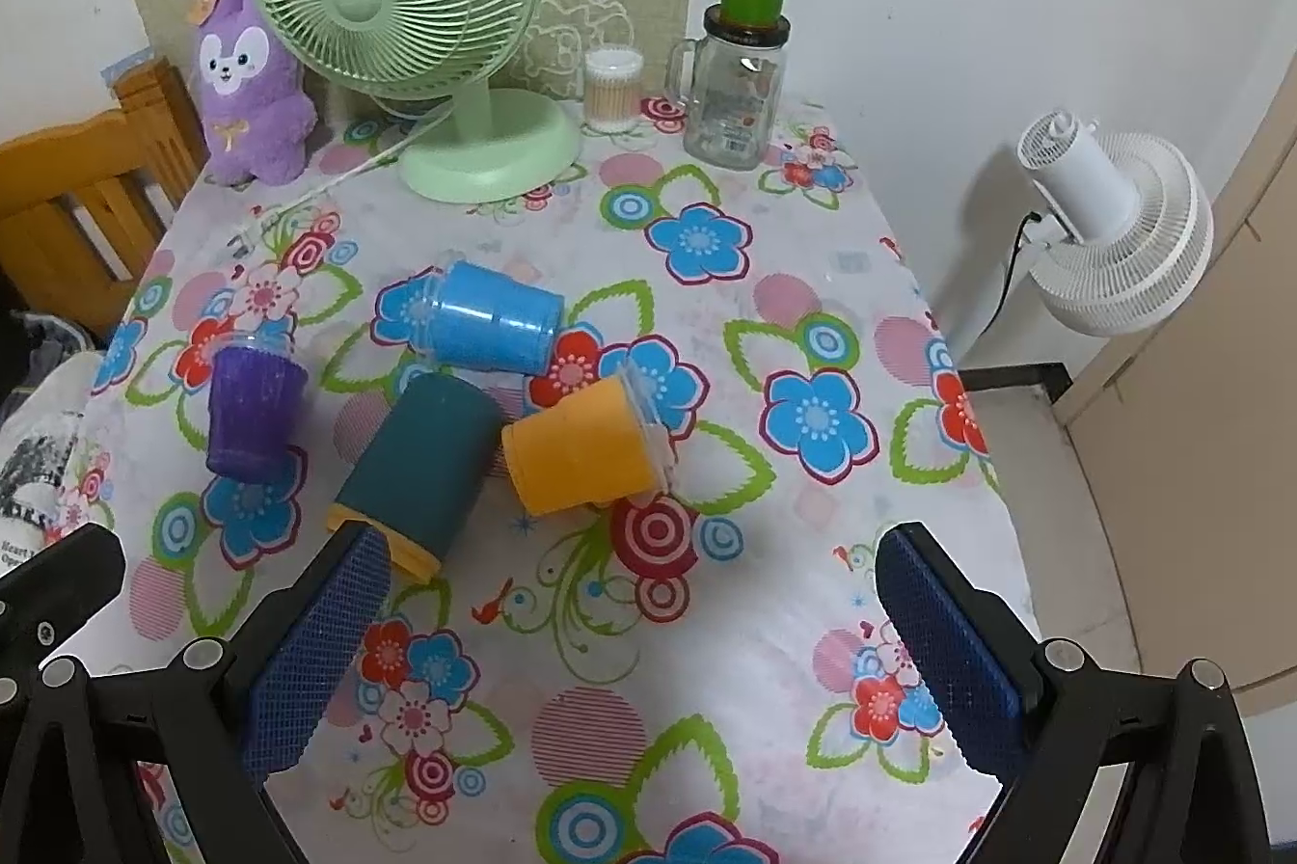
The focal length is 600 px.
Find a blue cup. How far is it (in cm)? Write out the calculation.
Pixel: (478, 319)
Opposite edges: (419, 303), (554, 343)
Span in the image = sqrt((554 - 419)^2 + (343 - 303)^2) = 141 px
Actual span ≈ 8.4 cm
Depth = focal length * actual span / span in the image = 600 * 8.4 / 141 = 35.7 cm
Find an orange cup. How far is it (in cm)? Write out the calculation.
Pixel: (601, 445)
Opposite edges: (560, 400), (611, 502)
Span in the image = sqrt((611 - 560)^2 + (502 - 400)^2) = 114 px
Actual span ≈ 6.0 cm
Depth = focal length * actual span / span in the image = 600 * 6.0 / 114 = 31.6 cm
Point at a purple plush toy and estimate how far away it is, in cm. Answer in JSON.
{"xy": [253, 106], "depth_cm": 44.1}
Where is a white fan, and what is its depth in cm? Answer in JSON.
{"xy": [1121, 254], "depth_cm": 51.2}
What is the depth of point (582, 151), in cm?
53.1
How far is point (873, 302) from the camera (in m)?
0.434
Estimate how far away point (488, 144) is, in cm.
50.0
